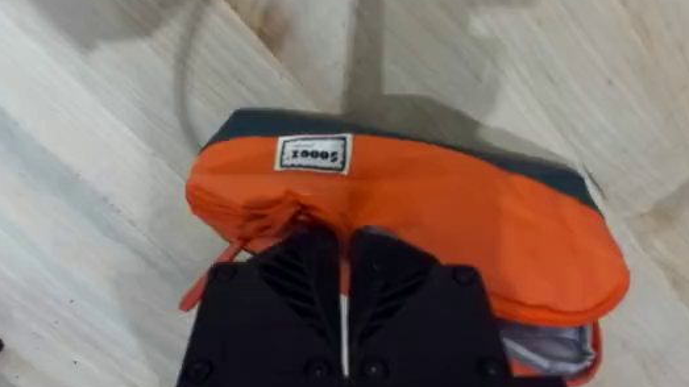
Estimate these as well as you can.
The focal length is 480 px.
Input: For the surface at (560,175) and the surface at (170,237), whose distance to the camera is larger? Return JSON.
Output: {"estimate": "surface at (170,237)"}
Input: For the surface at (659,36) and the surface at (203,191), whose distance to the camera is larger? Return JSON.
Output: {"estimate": "surface at (659,36)"}
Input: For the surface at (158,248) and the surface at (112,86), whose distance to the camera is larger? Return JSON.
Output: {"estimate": "surface at (158,248)"}
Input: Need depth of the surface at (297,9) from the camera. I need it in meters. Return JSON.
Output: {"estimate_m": 0.246}
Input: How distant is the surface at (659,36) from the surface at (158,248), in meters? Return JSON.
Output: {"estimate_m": 0.307}
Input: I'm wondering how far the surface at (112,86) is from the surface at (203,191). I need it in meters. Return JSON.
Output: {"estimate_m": 0.107}
